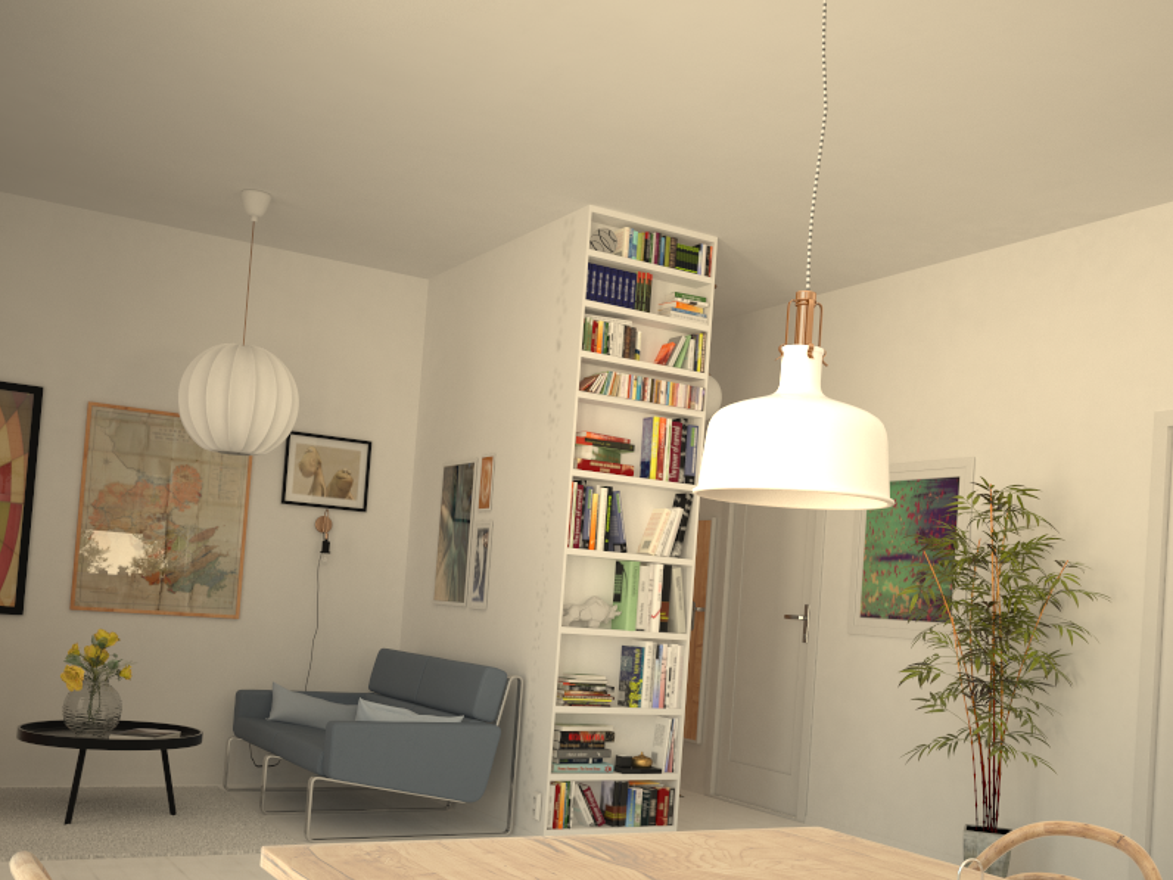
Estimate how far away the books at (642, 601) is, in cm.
619.6
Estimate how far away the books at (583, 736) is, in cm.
604.0
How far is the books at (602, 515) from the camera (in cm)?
607.4
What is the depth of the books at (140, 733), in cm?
577.7
